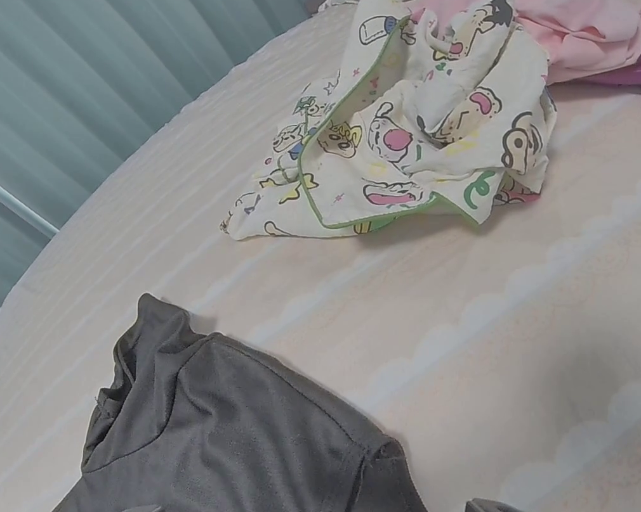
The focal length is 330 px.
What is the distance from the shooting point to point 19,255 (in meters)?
1.237

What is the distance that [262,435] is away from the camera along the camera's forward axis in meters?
0.152

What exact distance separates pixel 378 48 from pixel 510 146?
142 mm

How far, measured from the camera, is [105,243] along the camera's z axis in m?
0.542

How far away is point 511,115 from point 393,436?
0.553 feet

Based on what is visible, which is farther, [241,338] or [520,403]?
[241,338]

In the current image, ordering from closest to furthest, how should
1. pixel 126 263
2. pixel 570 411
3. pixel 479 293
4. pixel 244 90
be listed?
pixel 570 411
pixel 479 293
pixel 126 263
pixel 244 90

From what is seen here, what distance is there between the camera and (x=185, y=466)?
162 millimetres

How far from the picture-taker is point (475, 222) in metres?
0.173

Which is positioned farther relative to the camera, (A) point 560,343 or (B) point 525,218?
(B) point 525,218

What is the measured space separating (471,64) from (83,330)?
0.491 meters

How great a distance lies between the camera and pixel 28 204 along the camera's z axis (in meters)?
1.169

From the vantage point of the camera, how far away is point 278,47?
2.936 feet

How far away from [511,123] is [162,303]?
289 millimetres

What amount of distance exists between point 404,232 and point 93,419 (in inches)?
11.69

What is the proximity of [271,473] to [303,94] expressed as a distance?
44.4 centimetres

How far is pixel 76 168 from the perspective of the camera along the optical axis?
1.208 metres

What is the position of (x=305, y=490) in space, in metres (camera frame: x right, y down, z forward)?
(-0.006, 0.107, 0.126)

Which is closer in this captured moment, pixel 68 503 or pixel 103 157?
pixel 68 503

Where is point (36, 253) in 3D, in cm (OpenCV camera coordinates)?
(-133.7, -9.3, 127.7)

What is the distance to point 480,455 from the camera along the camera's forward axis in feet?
0.372

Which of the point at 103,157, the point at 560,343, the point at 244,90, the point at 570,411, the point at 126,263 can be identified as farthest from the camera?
the point at 103,157

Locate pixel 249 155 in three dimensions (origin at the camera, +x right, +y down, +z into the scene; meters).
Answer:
(-0.089, -0.131, 0.425)
